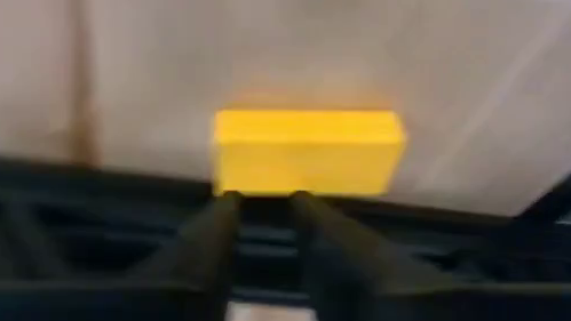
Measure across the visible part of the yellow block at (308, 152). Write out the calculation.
True span ≈ 6.0 cm
Edge pixels: (216, 152), (400, 153)
Span in the image = √((400 − 216)² + (153 − 152)²) = 184 px
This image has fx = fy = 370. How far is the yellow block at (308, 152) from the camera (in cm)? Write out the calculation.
Depth = focal length × true span ÷ span in the image = 370 × 6.0 ÷ 184 = 12.1 cm
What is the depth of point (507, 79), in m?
0.128
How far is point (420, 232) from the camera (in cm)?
15.4
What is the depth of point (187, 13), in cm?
11.1
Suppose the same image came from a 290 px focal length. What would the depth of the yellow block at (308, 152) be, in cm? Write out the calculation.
Depth = focal length × true span ÷ span in the image = 290 × 6.0 ÷ 184 = 9.5 cm
